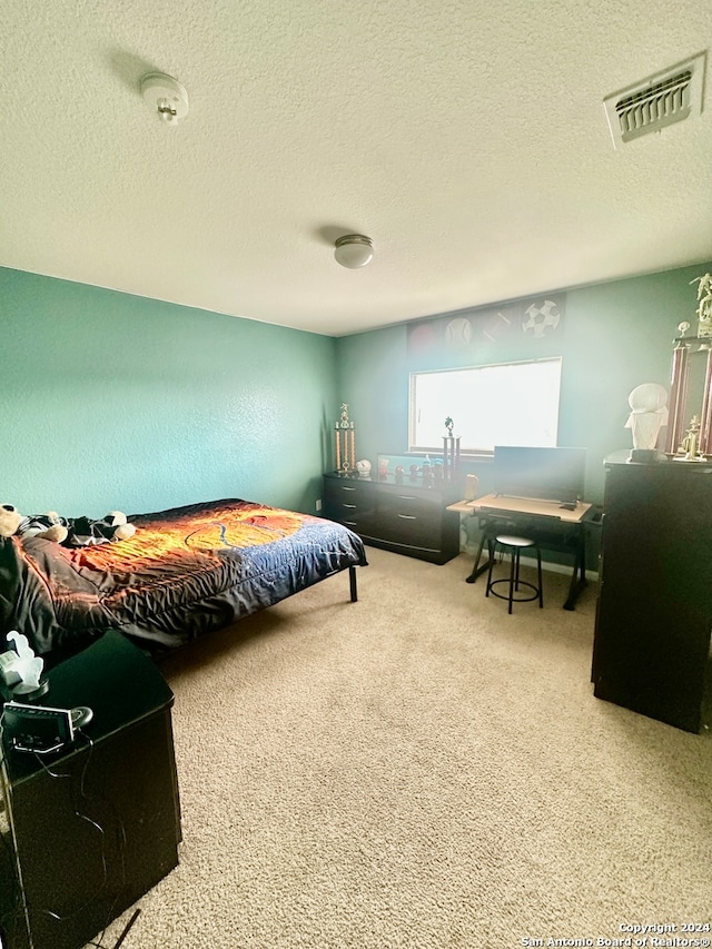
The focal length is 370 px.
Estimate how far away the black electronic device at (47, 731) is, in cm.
92.4
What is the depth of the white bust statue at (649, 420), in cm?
191.9
